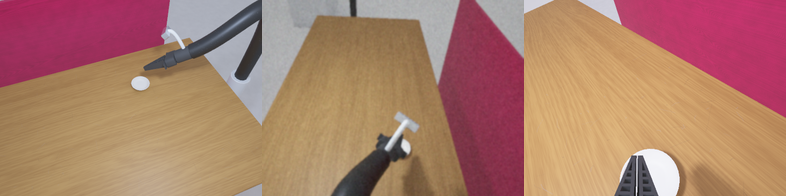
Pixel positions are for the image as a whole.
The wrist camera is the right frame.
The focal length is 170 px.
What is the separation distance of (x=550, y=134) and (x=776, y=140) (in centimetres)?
39.7

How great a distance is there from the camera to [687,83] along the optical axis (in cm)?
36.5

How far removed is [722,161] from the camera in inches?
10.02

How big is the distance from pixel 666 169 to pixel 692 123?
0.091 m

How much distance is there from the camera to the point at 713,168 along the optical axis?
0.820 feet

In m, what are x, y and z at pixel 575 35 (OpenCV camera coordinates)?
(-0.296, -0.235, 0.621)

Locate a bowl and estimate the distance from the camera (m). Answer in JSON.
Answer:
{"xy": [659, 174], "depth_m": 0.251}

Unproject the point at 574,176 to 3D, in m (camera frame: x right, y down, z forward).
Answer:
(-0.134, 0.130, 0.272)

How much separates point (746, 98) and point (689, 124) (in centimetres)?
11.3

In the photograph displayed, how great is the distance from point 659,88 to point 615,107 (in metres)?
0.103

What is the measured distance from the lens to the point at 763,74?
0.615 m

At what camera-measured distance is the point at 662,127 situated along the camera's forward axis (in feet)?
1.007

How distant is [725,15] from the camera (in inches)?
23.64

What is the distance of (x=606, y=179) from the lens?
26.1 cm

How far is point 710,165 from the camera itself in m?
0.253
